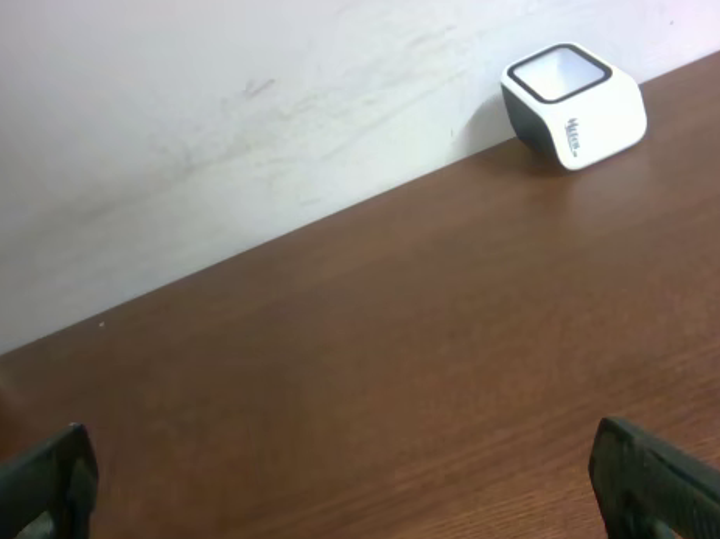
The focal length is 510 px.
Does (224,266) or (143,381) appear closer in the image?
(143,381)

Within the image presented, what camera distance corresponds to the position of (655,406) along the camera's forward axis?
0.263 m

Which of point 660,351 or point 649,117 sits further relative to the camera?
point 649,117

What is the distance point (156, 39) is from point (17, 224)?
296mm

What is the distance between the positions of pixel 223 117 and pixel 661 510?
58.1 centimetres

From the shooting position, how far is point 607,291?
343 millimetres

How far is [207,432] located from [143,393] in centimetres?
11.7

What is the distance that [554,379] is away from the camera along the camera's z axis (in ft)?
0.986

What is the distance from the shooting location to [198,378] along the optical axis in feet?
1.476

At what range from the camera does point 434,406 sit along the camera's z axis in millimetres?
319

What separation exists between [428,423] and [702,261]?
0.208 m

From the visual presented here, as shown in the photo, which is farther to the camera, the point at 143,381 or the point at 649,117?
the point at 649,117

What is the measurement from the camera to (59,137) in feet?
1.877

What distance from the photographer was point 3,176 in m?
0.587

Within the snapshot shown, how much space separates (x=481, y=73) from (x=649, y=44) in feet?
0.630

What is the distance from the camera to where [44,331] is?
0.694 metres

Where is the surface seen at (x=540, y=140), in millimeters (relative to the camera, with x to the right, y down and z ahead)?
(184, -132, 519)

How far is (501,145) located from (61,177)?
530mm

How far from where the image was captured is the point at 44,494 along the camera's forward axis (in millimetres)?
80

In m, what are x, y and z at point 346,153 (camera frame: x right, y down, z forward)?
(-0.017, -0.140, 0.609)

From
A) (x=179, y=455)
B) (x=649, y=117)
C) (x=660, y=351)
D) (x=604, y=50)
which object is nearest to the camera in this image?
(x=660, y=351)

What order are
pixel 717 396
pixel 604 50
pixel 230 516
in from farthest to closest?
pixel 604 50
pixel 230 516
pixel 717 396

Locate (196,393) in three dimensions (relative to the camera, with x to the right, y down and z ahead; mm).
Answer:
(-141, 107, 430)
